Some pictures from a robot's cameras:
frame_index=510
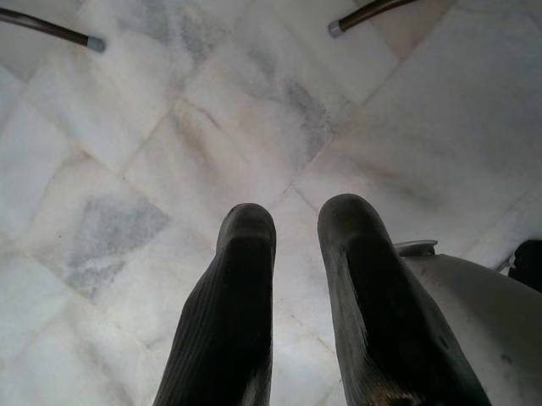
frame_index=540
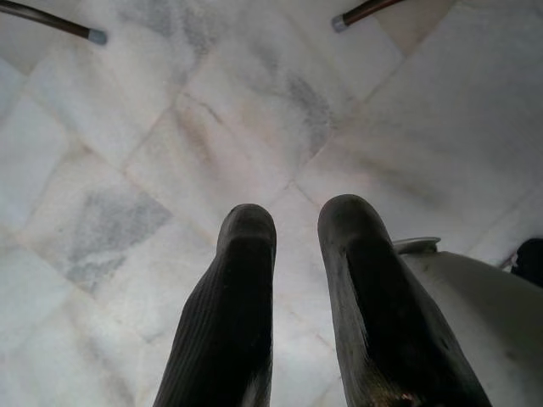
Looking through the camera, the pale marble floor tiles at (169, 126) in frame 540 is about 0.666 m away.
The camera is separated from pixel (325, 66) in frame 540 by 0.629 m.
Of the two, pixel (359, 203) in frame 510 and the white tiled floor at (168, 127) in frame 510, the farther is the white tiled floor at (168, 127) in frame 510.
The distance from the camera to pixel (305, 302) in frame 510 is 0.654 m.
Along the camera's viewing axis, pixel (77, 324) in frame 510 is 0.715 m out.
